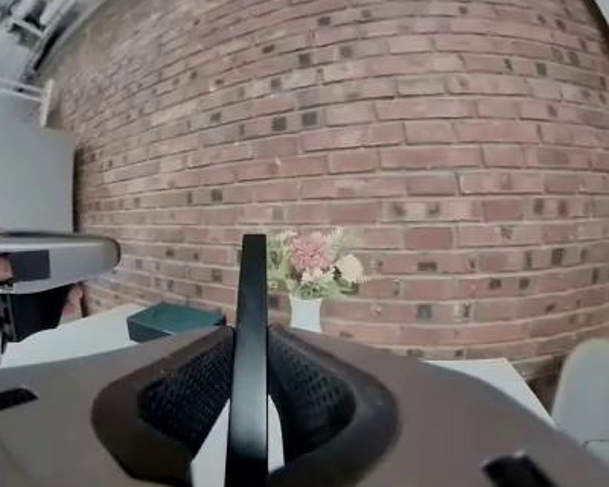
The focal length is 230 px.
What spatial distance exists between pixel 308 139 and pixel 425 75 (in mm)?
345

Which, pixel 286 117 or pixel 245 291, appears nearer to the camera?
pixel 245 291

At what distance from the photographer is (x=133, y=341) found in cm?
52.7

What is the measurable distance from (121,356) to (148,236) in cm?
82.7

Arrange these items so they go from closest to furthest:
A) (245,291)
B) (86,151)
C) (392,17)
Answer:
(245,291)
(392,17)
(86,151)

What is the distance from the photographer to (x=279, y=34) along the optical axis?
1.727 ft

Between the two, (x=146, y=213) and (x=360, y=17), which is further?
(x=146, y=213)

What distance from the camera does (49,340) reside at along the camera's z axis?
0.403m

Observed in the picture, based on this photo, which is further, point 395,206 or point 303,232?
point 303,232

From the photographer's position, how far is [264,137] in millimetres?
582

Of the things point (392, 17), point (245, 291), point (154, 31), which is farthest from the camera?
point (154, 31)

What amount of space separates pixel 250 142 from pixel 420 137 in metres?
0.438

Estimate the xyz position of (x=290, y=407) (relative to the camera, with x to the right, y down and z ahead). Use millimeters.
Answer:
(-3, 74, 96)

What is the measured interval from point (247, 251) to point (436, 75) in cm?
65.3

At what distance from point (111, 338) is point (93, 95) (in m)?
1.208

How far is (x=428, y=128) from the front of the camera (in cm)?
50.0

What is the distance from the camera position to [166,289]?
0.726 meters

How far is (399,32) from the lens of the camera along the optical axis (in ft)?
1.536

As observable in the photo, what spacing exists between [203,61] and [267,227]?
24.12 inches

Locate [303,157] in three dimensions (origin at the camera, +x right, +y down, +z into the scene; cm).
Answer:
(0.3, -21.7, 56.8)

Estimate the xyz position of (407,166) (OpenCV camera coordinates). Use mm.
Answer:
(246, -172, 523)

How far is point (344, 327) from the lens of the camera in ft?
1.968

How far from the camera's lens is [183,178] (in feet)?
2.145
